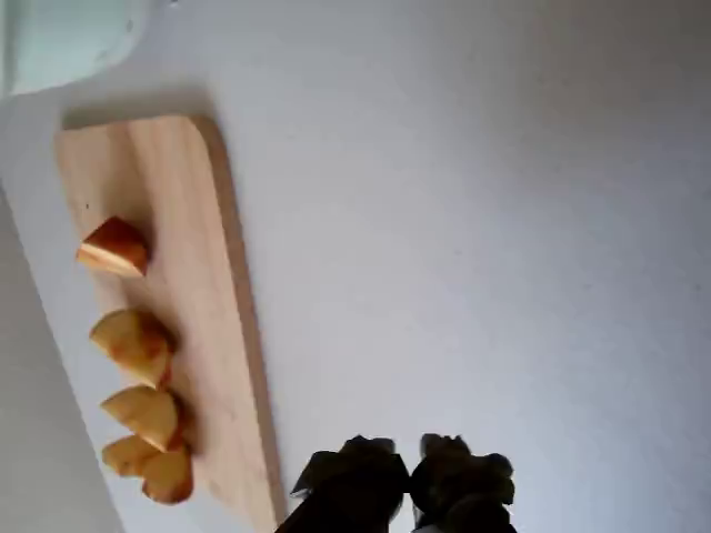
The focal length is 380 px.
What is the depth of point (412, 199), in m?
0.126
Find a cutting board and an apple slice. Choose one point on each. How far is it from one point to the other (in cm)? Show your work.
Cutting board: at (157, 172), depth ≈ 18.5 cm
Apple slice: at (114, 249), depth ≈ 20.6 cm
Difference across the image ≈ 4.7 cm
Depth difference = 20.6 - 18.5 = 2.1 cm
Total distance = sqrt(difference across the image^2 + depth difference^2) = sqrt(4.7^2 + 2.1^2) = 5.1 cm
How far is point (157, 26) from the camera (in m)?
0.159
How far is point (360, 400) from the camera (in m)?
0.173
